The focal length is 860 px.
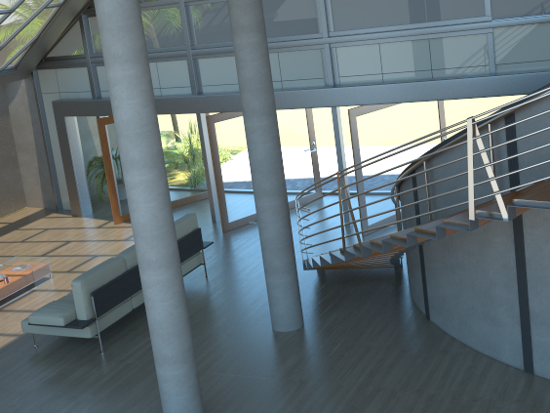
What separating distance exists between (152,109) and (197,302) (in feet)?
14.8

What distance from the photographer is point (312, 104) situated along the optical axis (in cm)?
1326

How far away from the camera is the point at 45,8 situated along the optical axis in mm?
14077

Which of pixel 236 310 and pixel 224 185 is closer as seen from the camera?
pixel 236 310

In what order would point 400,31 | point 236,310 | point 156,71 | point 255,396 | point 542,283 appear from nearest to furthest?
point 542,283 < point 255,396 < point 236,310 < point 400,31 < point 156,71

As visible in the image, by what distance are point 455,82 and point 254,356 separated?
516 centimetres

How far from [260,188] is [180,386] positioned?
8.54 feet

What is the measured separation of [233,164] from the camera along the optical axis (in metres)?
14.4

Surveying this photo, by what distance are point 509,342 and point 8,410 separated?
516 cm

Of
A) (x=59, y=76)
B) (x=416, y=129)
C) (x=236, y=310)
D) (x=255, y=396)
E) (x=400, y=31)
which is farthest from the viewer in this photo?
(x=59, y=76)

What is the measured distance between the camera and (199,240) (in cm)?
1216

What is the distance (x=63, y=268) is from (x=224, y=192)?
285cm

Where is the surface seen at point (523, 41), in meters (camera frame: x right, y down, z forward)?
(3.49, -2.32, 12.05)

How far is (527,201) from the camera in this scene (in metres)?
6.52

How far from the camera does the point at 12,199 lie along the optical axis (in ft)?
58.4

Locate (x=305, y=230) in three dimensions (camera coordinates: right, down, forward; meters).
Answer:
(0.49, 0.39, 13.94)

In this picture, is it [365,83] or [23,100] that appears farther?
[23,100]

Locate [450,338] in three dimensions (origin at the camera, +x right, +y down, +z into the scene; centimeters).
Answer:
(188, 141, 941)

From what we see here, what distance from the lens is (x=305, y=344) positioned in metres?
9.75

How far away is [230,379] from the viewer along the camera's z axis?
9150 mm

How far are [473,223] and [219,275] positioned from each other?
6069 millimetres

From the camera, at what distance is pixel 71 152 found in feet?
53.8

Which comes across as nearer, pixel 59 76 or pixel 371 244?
pixel 371 244
